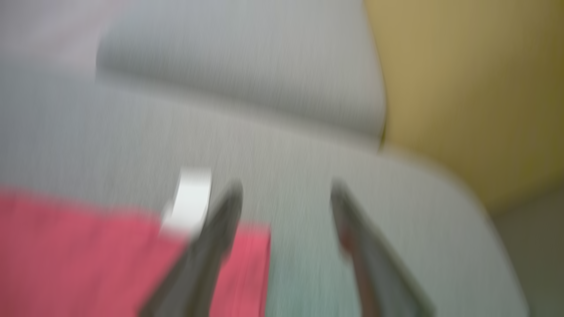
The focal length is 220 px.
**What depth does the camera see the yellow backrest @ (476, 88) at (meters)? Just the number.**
0.291

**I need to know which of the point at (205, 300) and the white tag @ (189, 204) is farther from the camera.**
white tag @ (189, 204)

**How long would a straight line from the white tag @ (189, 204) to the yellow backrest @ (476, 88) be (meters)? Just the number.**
0.391

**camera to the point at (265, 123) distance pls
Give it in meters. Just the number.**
0.270

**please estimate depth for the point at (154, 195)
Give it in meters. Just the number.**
0.168

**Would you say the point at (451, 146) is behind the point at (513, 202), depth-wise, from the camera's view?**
nope

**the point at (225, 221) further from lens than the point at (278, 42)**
nope

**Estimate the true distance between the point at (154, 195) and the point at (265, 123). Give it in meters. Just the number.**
0.152

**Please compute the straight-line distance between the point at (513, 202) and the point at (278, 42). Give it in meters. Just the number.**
0.589

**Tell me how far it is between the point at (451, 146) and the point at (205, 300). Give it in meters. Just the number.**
0.426

